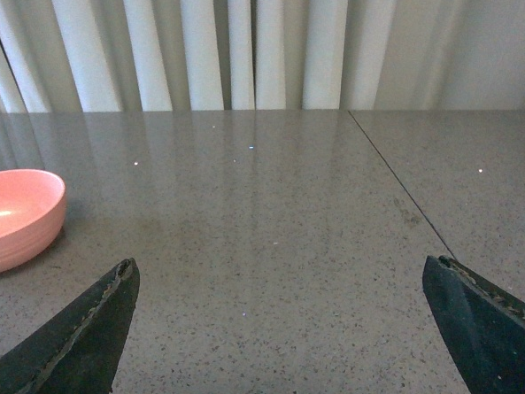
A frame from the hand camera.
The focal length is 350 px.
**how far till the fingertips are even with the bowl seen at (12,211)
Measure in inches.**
Close to 9.5 in.

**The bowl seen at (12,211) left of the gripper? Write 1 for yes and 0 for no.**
1

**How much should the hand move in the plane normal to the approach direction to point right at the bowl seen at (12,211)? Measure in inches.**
Shift 10.2 in to the left and 5.7 in down.

